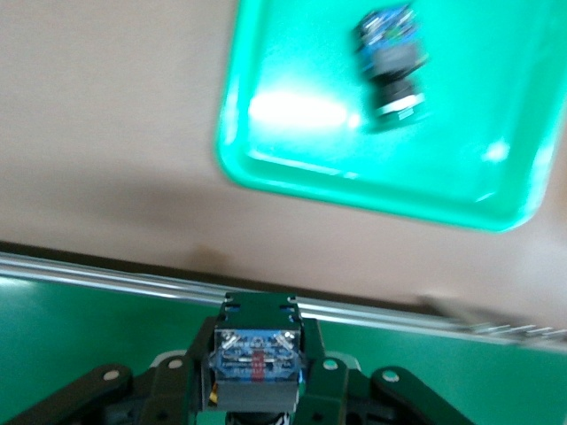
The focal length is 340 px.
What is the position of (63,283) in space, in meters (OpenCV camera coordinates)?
(-0.122, 0.038, 0.187)

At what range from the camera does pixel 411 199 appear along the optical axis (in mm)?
268

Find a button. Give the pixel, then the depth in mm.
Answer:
[255, 358], 127 mm

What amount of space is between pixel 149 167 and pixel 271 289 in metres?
0.134

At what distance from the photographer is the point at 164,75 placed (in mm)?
240

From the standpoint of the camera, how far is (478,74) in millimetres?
271

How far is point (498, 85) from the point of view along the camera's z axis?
27.5cm

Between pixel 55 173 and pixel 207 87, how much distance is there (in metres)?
0.125

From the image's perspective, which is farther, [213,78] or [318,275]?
[318,275]

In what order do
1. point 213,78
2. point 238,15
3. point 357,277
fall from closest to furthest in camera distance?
1. point 238,15
2. point 213,78
3. point 357,277

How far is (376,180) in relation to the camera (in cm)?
27.4

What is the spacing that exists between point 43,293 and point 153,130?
0.412 ft

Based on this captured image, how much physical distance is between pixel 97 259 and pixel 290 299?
175 millimetres

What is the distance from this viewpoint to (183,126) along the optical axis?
248 millimetres

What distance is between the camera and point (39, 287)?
185 mm

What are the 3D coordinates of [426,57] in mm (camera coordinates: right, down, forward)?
(109, -121, 264)

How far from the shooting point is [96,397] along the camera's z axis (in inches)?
3.89

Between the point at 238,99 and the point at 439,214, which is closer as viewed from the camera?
the point at 238,99
